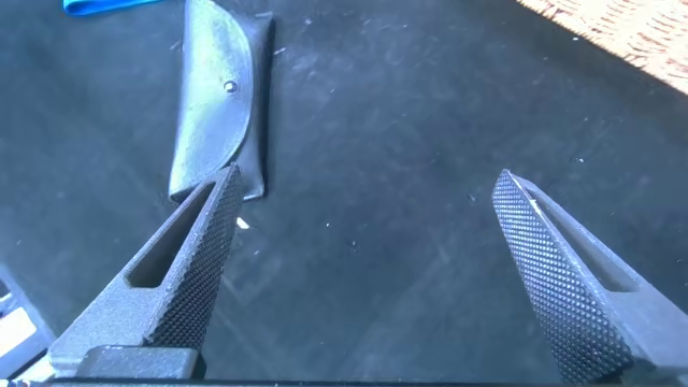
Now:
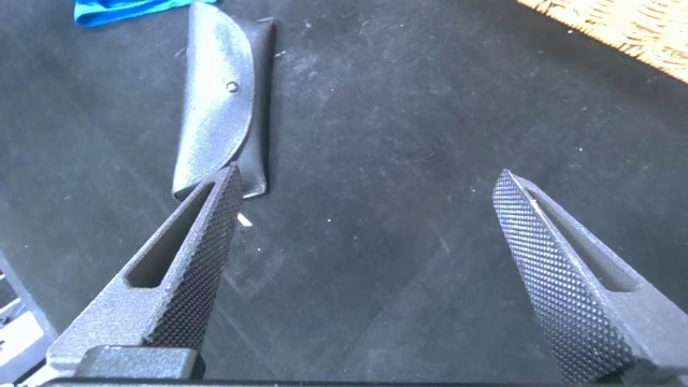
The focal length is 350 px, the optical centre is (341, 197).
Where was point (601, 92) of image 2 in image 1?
[604, 103]
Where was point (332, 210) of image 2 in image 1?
[331, 215]
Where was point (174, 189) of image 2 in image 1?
[171, 191]
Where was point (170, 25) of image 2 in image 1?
[164, 16]
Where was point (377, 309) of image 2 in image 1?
[375, 315]
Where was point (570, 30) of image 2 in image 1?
[575, 37]
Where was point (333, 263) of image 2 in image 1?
[332, 269]
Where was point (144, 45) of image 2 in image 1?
[138, 38]
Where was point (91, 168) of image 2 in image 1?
[85, 165]
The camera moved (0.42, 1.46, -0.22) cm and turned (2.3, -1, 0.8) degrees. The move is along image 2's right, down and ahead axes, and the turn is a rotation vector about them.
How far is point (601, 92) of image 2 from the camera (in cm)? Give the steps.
In image 1: (604, 103)
Lens distortion: small
With the camera's turn undone = (604, 103) rotated by (-2.3, 1, -0.8) degrees = (610, 113)
Disparity in y = 113 − 92 = 21 px
Pixels from centre = 113 − 197 = -84 px
Depth = (focal length × move down − pixels from centre × move ahead) / disparity = (350 × 1.46 − (-84) × (-0.22)) / 21 = (511 − 18.48) / 21 = 492.52 / 21 = 23.5 cm
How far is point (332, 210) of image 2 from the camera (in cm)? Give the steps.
In image 1: (331, 215)
Lens distortion: small
With the camera's turn undone = (331, 215) rotated by (-2.3, 1, -0.8) degrees = (337, 229)
Disparity in y = 229 − 210 = 19 px
Pixels from centre = 229 − 197 = 32 px
Depth = (focal length × move down − pixels from centre × move ahead) / disparity = (350 × 1.46 − 32 × (-0.22)) / 19 = (511 − (-7.04)) / 19 = 518.04 / 19 = 27.3 cm
